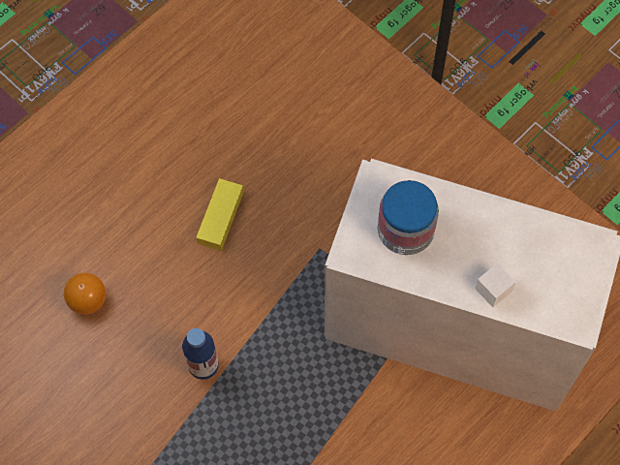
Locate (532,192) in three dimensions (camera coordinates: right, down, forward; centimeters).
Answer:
(41.6, -7.5, 244.6)

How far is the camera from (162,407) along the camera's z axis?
7.499 feet

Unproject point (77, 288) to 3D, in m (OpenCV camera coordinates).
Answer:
(-0.410, 0.098, 2.302)

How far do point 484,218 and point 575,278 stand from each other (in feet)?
0.553

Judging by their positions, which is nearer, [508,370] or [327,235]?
[508,370]

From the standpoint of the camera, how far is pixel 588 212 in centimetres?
242.9

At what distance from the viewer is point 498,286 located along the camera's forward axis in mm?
1961

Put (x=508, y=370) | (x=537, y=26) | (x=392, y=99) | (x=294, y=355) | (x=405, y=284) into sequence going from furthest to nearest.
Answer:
(x=537, y=26), (x=392, y=99), (x=294, y=355), (x=508, y=370), (x=405, y=284)

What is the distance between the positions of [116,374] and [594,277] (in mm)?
854

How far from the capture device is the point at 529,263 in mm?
2019

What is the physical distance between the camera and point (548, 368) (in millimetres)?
2097

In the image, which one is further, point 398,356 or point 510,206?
point 398,356

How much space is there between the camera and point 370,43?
257.6 centimetres

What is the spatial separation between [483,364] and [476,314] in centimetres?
21.8

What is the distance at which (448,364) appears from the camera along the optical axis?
7.352 feet

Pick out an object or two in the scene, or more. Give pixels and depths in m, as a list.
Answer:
- bottle [200, 354]: 2.196 m
- jar [408, 217]: 1.946 m

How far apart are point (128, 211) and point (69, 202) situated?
113 mm

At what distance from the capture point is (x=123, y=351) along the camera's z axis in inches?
91.61
